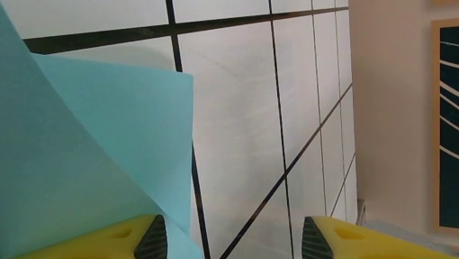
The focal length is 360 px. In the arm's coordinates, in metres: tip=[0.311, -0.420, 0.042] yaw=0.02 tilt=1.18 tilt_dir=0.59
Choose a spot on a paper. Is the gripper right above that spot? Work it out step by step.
Paper: pixel (77, 144)
Where the gripper would land: (136, 216)
Offset right in the image ≈ -0.024 m
Offset up in the image ≈ 0.022 m
Image right, in the arm's axes = (cos(yaw), sin(yaw)) = (cos(0.02), sin(0.02)) = (1.000, 0.020)
Image up, in the arm's axes = (-sin(yaw), cos(yaw)) = (-0.020, 1.000)
Move = offset right × image right + offset up × image up = -0.024 × (1.000, 0.020) + 0.022 × (-0.020, 1.000) = (-0.024, 0.022) m
New position = tip + move = (0.311, -0.420) + (-0.024, 0.022) = (0.287, -0.398) m
Length of the move = √((-0.024)² + 0.022²) = 0.033 m
Lined up (within 0.02 m)? 0.033 ≥ 0.02, so no
